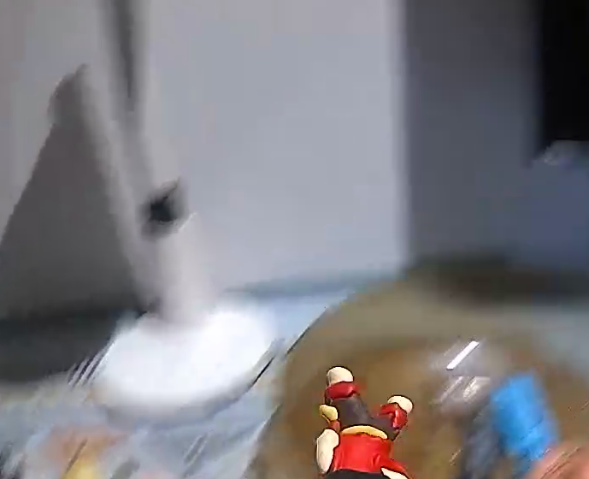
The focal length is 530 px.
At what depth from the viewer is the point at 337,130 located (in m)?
0.469

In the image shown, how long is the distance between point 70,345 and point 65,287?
0.073 meters

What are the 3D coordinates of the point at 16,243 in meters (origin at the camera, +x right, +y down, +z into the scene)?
(-0.311, -0.011, 0.538)

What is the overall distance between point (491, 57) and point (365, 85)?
0.114 metres

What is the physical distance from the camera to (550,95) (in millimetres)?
339

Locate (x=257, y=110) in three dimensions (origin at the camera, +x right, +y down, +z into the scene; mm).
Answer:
(-34, -117, 469)

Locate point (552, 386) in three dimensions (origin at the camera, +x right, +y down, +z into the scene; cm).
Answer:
(18.9, 10.1, 34.3)

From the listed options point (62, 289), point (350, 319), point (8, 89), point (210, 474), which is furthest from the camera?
point (62, 289)

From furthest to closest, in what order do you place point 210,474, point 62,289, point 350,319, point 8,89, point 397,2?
point 62,289
point 8,89
point 397,2
point 350,319
point 210,474

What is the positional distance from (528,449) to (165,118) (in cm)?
40.7

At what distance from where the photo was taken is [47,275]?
0.550m

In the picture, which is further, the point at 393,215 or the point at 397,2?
the point at 393,215

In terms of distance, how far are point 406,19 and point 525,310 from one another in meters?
0.266

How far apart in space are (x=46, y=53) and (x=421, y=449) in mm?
485

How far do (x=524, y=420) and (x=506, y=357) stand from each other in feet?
0.252

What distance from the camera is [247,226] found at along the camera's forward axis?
1.672 ft

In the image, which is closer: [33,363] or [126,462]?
[126,462]

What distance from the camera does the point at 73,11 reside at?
17.48 inches

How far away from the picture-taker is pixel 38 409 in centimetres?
41.5

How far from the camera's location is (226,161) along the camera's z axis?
48.9cm

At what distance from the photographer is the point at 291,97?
462mm

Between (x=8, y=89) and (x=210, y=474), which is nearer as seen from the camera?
(x=210, y=474)

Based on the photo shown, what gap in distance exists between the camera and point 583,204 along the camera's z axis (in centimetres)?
46.5
